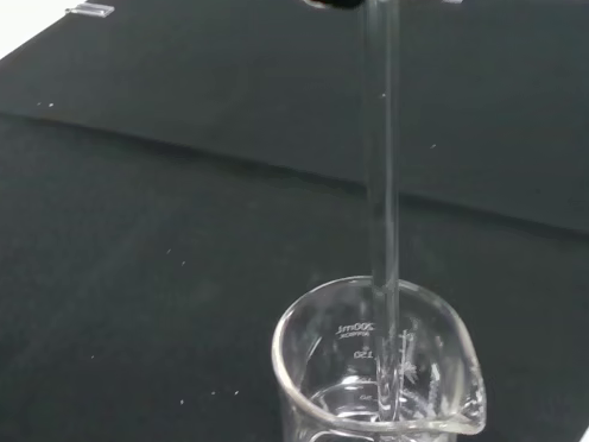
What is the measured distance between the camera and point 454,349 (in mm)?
254

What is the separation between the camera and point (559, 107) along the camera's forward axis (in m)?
0.535

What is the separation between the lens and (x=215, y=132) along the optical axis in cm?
53.2

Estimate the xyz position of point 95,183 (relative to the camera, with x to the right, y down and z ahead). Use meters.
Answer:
(-0.136, -0.026, 0.491)

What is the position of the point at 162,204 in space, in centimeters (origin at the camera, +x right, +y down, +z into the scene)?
(-8.6, -1.0, 47.0)

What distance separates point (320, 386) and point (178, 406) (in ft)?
0.287

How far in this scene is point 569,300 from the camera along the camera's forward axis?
392 mm

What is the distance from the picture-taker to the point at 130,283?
41.6cm

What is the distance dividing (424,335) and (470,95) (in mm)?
322

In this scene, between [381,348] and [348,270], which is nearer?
[381,348]

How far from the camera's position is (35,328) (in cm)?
39.3

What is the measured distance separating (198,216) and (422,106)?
0.197m

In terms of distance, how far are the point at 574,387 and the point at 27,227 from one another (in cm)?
32.9

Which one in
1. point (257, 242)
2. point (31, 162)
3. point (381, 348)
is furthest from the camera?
point (31, 162)

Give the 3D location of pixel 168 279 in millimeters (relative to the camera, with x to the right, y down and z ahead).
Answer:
(-73, 34, 417)

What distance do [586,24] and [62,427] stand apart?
0.529m

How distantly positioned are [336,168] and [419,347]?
0.228m

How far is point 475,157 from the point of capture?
49.3cm

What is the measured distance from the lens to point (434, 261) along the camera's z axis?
41.8 centimetres

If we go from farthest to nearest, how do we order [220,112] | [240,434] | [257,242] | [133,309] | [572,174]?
[220,112]
[572,174]
[257,242]
[133,309]
[240,434]

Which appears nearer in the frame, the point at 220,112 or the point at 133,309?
the point at 133,309

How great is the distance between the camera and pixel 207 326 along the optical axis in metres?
0.388

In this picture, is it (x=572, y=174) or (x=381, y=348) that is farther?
(x=572, y=174)
